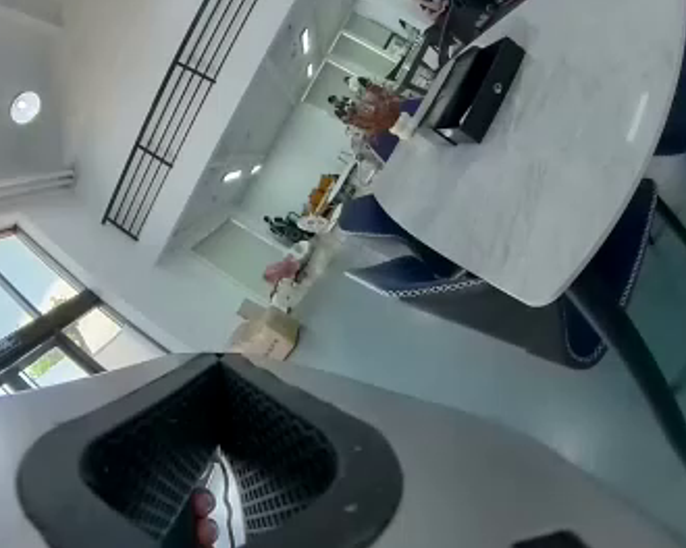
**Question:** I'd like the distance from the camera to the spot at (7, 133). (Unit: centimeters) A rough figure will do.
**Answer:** 236 cm

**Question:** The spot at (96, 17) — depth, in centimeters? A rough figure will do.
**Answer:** 259 cm

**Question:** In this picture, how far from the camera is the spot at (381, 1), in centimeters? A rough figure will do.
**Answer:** 332 cm

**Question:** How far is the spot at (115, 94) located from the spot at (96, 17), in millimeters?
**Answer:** 1301 mm

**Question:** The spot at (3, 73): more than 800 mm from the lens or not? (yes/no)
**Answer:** yes

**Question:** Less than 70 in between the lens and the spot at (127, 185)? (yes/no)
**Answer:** no

